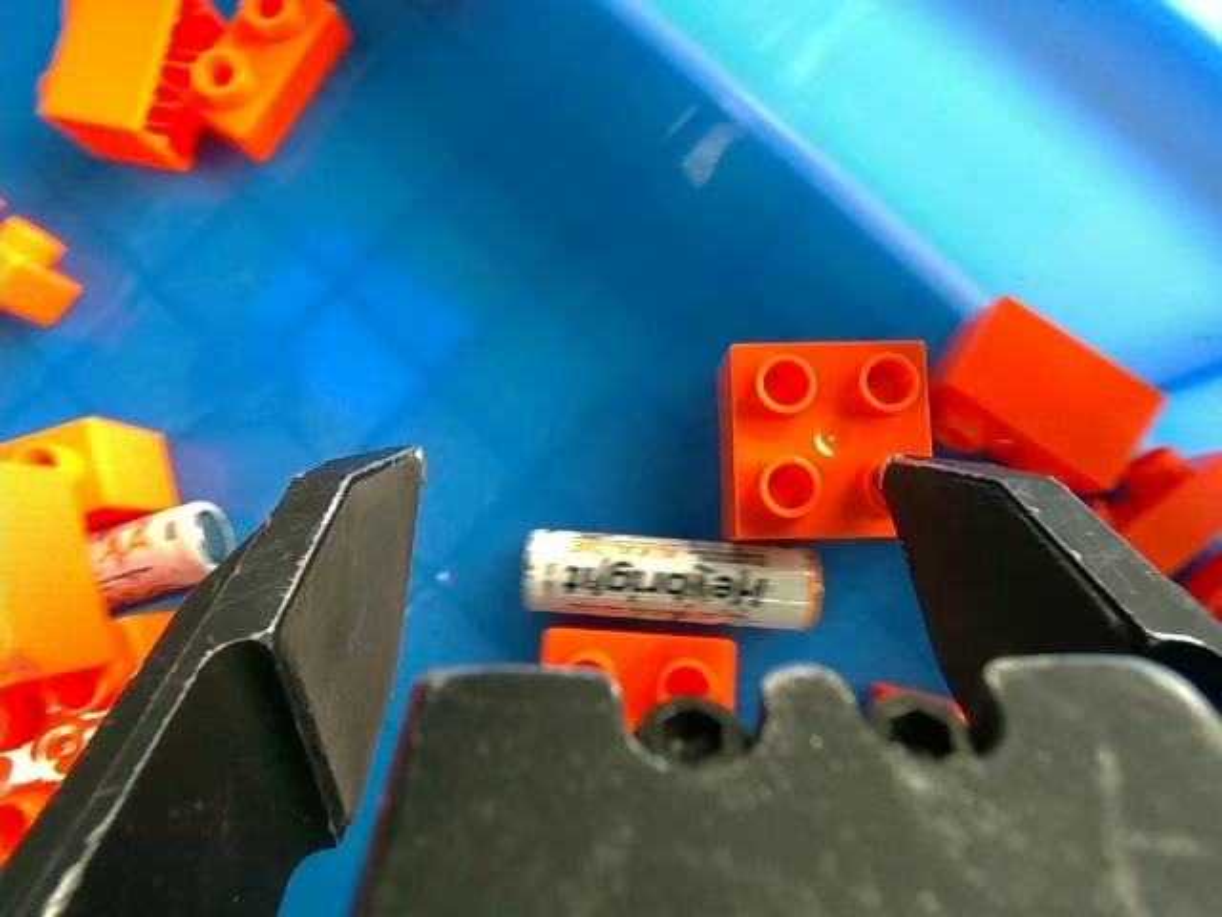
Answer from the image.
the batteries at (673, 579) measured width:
1.3 cm
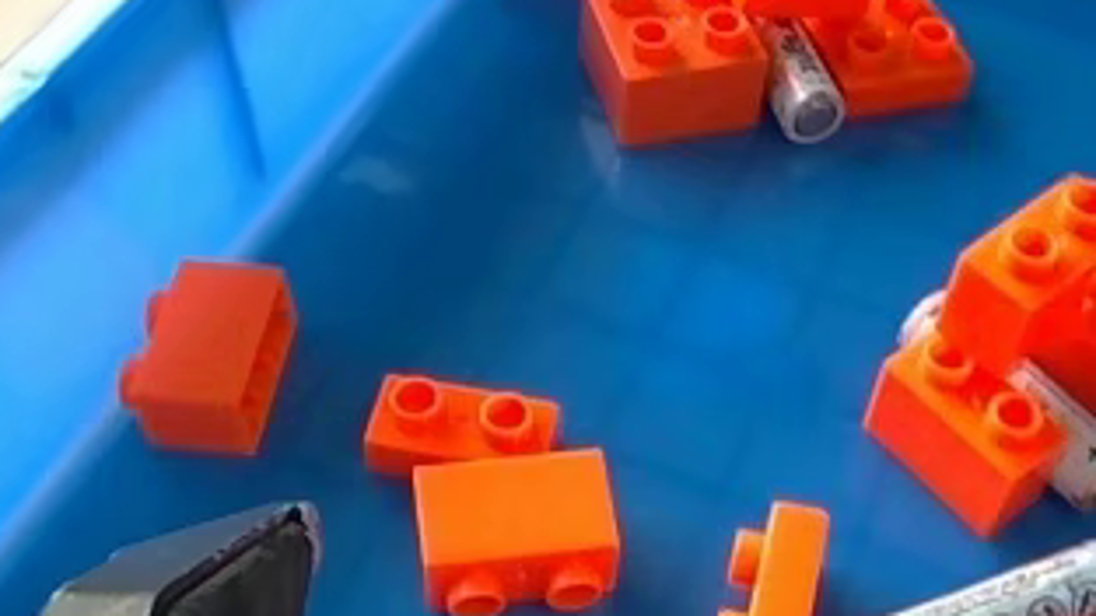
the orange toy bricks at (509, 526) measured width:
2.9 cm
